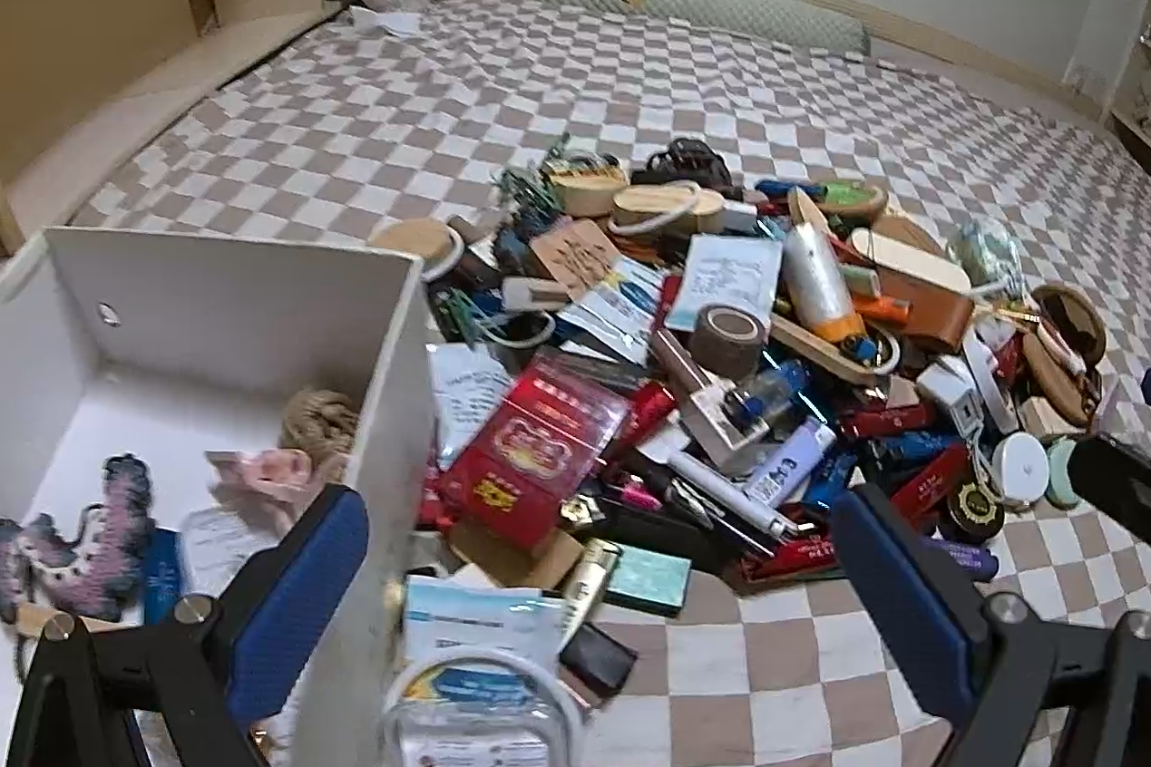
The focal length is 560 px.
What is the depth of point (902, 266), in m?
0.421
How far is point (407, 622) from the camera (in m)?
0.200
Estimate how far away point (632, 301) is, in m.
0.377
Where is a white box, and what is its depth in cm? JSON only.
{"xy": [326, 309], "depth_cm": 24.4}
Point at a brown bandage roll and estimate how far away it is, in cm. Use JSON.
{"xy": [728, 337], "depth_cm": 30.2}
